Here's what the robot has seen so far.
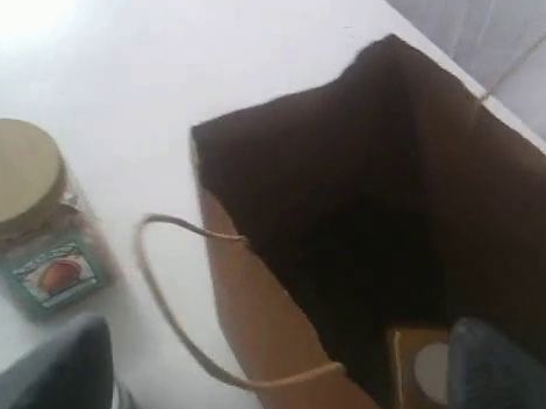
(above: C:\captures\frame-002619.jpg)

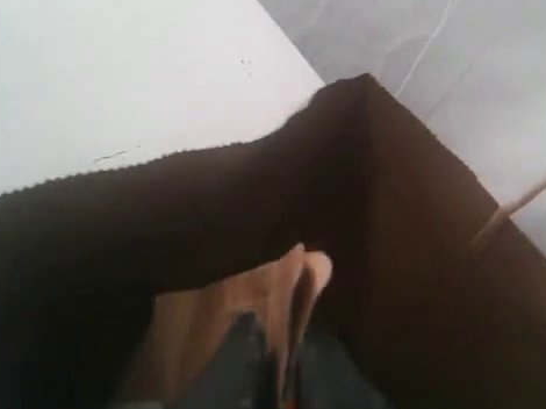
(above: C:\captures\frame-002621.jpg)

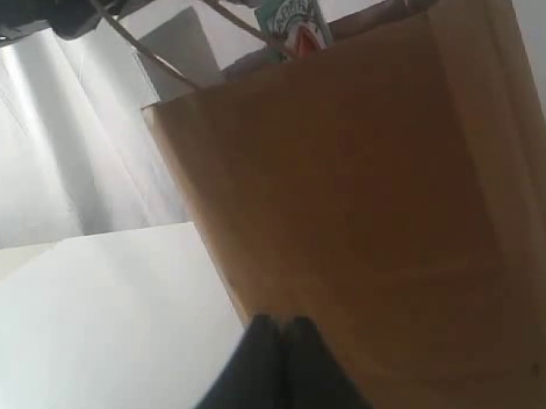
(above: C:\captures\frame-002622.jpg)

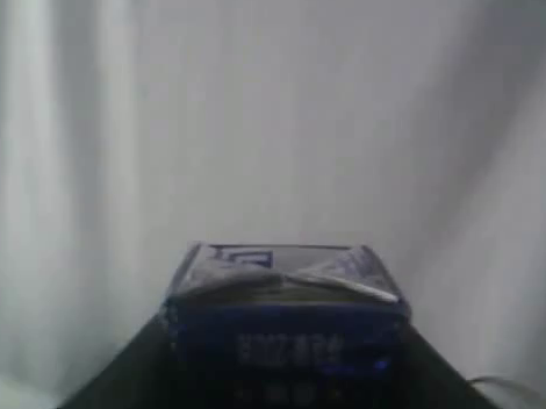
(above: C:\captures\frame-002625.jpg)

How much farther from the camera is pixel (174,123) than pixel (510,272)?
240 mm

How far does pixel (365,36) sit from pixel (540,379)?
422 mm

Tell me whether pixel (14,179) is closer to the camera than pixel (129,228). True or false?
false

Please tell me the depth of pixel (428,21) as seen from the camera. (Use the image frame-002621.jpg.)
629 mm

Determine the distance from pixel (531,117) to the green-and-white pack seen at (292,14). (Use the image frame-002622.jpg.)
160 mm

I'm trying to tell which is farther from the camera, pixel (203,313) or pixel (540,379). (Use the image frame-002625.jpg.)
pixel (540,379)

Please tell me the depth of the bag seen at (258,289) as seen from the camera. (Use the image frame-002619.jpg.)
278 mm

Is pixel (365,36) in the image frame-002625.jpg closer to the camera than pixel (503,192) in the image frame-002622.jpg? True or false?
false

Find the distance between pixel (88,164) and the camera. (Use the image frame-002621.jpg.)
467 mm

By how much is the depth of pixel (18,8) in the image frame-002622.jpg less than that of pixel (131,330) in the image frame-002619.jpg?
190 mm

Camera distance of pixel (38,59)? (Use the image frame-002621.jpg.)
513 mm

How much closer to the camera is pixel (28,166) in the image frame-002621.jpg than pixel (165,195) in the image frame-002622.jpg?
839 mm

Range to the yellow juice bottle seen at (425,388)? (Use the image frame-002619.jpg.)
350 mm

